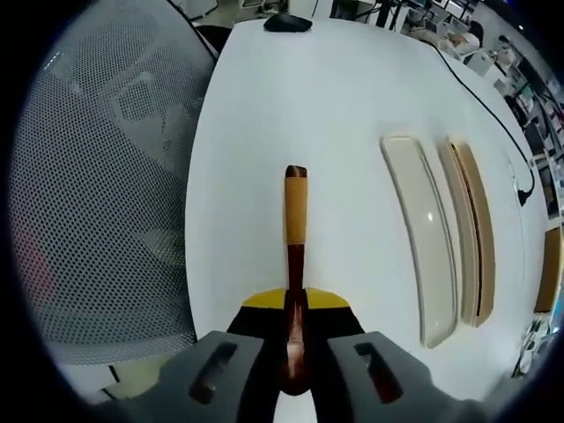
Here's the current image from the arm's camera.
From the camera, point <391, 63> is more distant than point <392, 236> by 81 mm.
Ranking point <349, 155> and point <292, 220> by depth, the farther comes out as point <349, 155>.
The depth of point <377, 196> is 159 mm.
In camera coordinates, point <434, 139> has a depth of 181 mm.
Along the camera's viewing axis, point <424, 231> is 150 mm out.
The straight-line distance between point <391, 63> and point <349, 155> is 258 mm.
